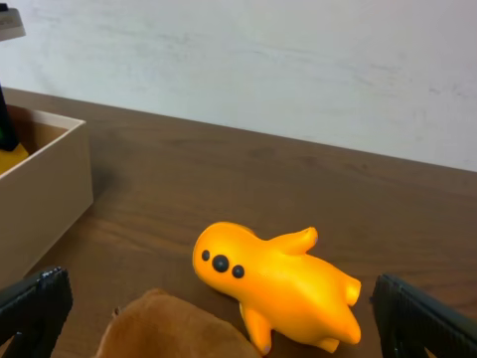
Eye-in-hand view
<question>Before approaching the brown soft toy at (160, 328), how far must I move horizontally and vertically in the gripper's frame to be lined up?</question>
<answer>3.6 centimetres left; 9.3 centimetres down</answer>
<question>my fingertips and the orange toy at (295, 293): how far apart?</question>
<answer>15.9 centimetres</answer>
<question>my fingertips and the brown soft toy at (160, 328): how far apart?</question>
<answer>12.0 centimetres</answer>
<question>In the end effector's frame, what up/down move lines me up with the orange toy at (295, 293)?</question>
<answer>10.4 centimetres down</answer>
